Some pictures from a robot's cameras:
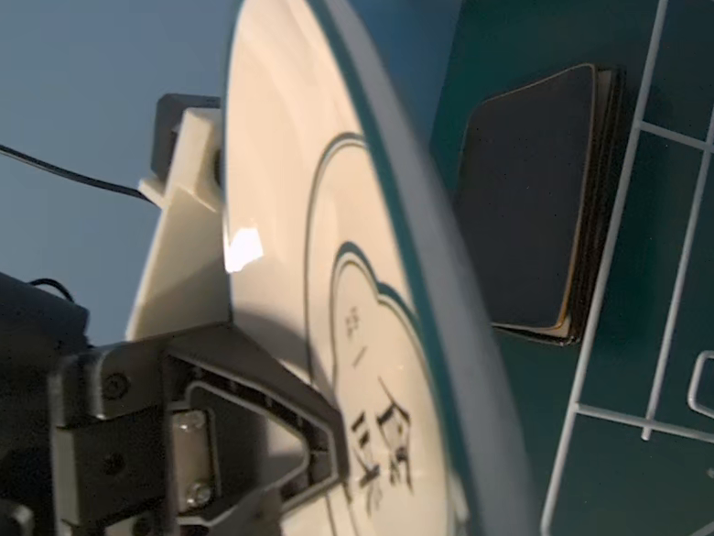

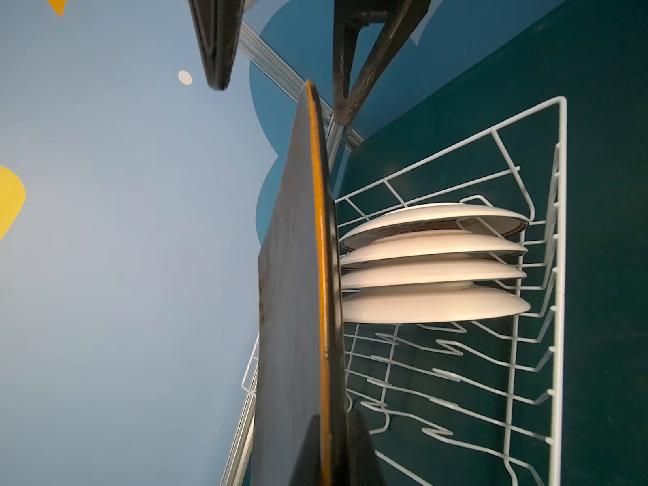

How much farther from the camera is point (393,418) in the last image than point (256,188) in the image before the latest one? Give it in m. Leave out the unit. 0.136
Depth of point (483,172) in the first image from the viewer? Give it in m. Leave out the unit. 0.584
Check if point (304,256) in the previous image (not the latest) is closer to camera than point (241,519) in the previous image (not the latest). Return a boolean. false
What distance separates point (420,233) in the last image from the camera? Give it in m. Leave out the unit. 0.214
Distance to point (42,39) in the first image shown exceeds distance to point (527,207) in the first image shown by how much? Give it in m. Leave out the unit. 0.220
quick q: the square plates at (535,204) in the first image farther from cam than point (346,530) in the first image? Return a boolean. true
